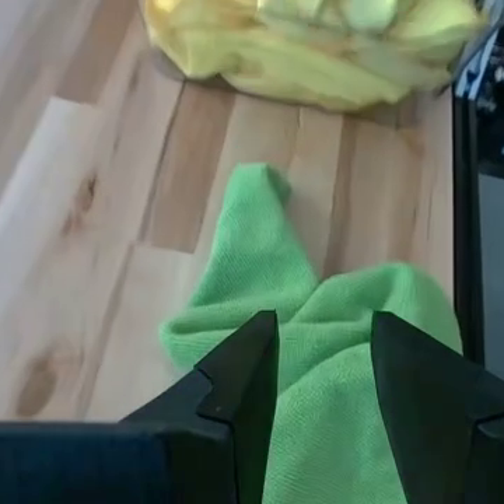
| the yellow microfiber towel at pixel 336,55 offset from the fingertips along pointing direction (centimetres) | 25.5 |
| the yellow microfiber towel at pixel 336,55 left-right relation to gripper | right |
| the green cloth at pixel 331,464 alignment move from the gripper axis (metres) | right by 0.011, down by 0.127 |
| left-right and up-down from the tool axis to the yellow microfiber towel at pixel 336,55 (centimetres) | right by 2.3, up by 8.0 |
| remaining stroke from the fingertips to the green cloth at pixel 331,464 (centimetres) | 8.7 |
